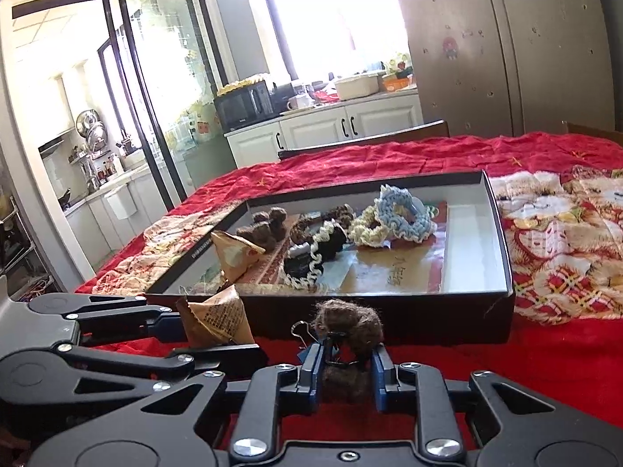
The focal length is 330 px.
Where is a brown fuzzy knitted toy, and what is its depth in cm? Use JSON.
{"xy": [346, 381], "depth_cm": 12.8}
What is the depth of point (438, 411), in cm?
6.9
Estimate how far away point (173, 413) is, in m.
0.07
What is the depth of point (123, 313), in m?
0.16
